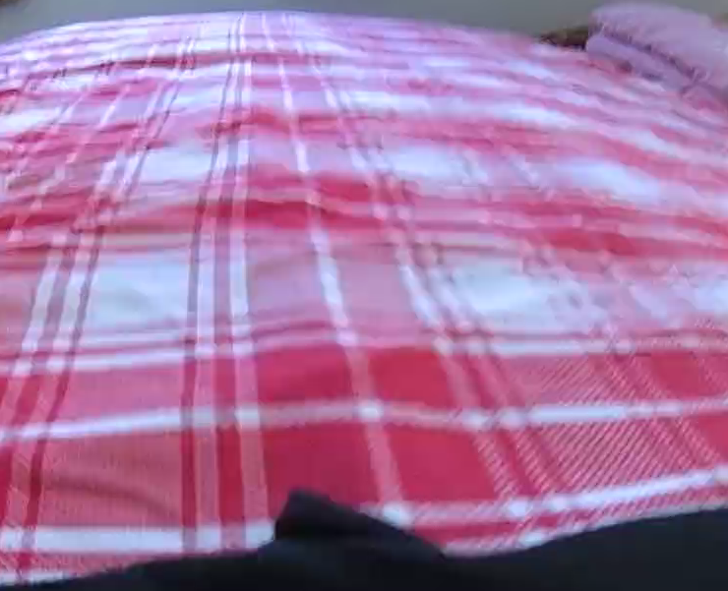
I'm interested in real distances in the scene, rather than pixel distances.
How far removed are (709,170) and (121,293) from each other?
0.611 m

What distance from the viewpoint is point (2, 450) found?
16.4cm

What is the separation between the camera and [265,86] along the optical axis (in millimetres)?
580

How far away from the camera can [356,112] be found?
51.6 cm

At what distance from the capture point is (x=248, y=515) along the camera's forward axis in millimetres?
158

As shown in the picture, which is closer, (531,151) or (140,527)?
(140,527)

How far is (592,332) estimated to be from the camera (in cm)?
26.3

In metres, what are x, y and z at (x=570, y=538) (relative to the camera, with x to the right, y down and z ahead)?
(0.056, 0.064, 0.146)

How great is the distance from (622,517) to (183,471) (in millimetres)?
138

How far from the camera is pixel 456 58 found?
0.912m

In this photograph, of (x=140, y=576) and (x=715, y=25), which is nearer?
(x=140, y=576)

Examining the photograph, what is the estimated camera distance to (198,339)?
0.725ft

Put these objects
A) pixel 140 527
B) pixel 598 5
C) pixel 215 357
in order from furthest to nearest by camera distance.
pixel 598 5 → pixel 215 357 → pixel 140 527

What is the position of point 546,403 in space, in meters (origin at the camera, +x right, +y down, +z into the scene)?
(0.068, 0.039, 0.216)

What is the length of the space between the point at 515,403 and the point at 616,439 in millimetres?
40

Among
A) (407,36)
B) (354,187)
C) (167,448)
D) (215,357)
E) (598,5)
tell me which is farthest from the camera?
(598,5)

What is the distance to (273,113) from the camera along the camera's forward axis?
49.0 centimetres

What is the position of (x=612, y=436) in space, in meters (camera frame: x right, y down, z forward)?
(0.092, 0.049, 0.205)

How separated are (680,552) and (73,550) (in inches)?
6.89

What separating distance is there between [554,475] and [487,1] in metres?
2.309

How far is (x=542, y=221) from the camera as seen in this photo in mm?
363

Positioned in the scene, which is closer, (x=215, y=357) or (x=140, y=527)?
(x=140, y=527)

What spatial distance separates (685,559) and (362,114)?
1.462ft
